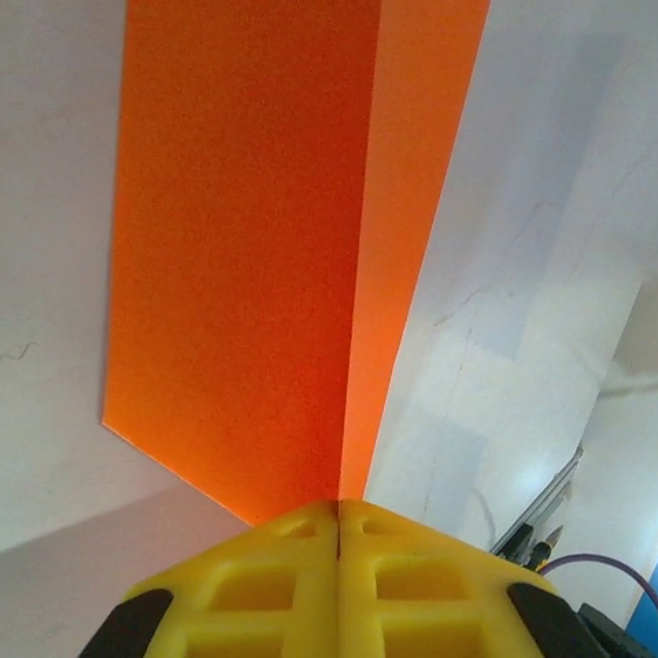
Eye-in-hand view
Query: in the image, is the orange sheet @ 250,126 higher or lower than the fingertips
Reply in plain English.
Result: In the image, the orange sheet @ 250,126 appears higher than the fingertips.
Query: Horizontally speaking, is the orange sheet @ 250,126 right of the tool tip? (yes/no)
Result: No.
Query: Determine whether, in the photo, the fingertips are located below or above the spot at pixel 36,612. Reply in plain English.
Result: The fingertips appear above the spot at pixel 36,612 in the photo.
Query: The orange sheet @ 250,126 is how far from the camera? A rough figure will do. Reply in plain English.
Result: Looking through the camera, the orange sheet @ 250,126 is about 0.08 m away.
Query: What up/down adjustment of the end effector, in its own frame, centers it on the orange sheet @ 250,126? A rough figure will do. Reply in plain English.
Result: Measured in the wrist cam image, the orange sheet @ 250,126's vertical distance from the end effector's aim line is 0.06 m up.
